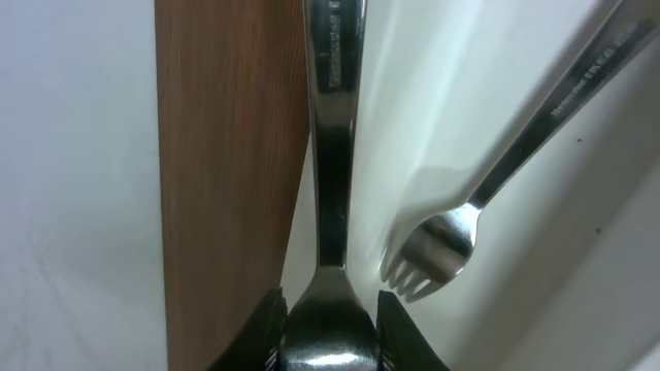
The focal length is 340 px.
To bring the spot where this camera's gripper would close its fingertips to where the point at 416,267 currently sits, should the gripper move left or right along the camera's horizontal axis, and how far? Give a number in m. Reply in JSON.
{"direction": "right", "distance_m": 0.045}

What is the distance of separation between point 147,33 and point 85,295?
0.233 metres

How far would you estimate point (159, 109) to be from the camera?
271mm

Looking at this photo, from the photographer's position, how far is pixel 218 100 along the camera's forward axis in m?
0.226

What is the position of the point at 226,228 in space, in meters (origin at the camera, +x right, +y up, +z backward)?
(-0.080, -0.035, -0.267)

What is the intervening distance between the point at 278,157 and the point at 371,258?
0.273 feet

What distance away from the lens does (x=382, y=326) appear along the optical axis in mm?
74

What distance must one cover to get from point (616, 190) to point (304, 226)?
0.154 metres

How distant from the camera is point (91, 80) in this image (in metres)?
0.226

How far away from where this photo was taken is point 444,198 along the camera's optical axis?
15.7cm

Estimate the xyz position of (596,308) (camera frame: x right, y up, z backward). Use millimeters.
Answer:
(106, -49, -130)

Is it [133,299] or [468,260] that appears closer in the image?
[468,260]

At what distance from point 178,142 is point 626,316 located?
0.287 meters

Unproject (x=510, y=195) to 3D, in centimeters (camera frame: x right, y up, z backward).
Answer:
(7.7, -0.5, -13.9)

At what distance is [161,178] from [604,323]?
318 mm

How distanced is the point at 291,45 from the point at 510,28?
105mm

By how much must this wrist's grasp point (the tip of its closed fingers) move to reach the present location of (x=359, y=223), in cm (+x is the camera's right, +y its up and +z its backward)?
(1.6, 1.5, -7.4)

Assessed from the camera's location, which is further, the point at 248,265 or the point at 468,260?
the point at 248,265

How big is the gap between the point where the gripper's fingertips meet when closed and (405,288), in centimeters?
9.7

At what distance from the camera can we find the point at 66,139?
23.0cm

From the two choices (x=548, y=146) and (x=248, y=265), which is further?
(x=248, y=265)

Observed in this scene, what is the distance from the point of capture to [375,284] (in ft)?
0.620

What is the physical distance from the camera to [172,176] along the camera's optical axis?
0.956ft

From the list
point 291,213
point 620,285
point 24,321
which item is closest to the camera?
point 620,285

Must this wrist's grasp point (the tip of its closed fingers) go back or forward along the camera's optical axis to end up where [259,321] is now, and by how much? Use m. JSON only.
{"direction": "back", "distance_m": 0.022}

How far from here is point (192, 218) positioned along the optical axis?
29.4 cm

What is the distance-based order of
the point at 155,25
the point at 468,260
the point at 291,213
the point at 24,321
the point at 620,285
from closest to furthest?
the point at 620,285
the point at 468,260
the point at 291,213
the point at 155,25
the point at 24,321
